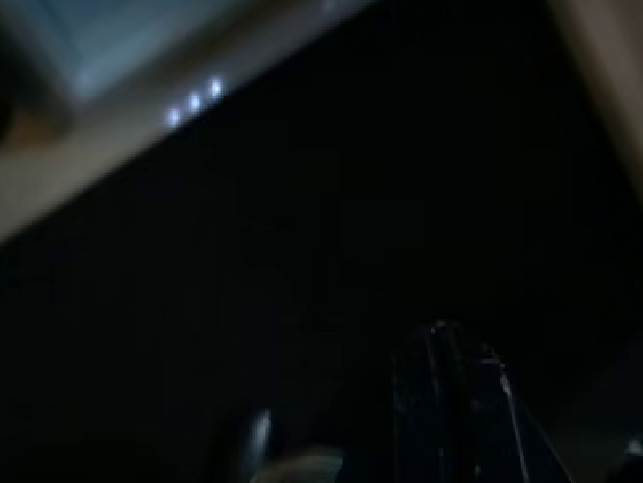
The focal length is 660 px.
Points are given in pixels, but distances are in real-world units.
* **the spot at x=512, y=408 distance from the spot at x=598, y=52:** 27.4 in
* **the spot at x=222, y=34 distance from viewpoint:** 24.4 in
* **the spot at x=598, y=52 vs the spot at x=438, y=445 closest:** the spot at x=438, y=445
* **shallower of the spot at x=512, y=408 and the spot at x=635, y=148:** the spot at x=512, y=408
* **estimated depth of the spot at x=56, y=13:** 22.9 in
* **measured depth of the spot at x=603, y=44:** 26.2 in
